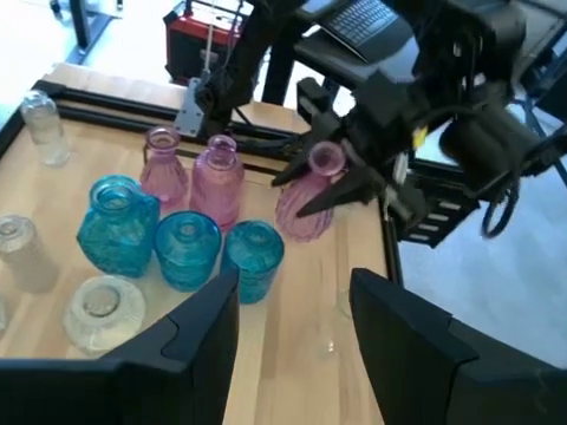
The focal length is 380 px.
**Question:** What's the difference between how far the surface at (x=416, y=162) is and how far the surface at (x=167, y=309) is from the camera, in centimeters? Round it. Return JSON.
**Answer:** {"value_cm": 46}

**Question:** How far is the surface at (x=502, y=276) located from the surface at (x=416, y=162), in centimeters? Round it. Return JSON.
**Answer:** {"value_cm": 126}

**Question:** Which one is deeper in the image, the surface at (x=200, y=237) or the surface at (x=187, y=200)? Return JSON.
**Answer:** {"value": "surface at (x=187, y=200)"}

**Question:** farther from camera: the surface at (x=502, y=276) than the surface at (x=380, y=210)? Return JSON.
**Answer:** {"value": true}

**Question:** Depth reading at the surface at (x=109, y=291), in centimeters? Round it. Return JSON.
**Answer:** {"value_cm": 32}

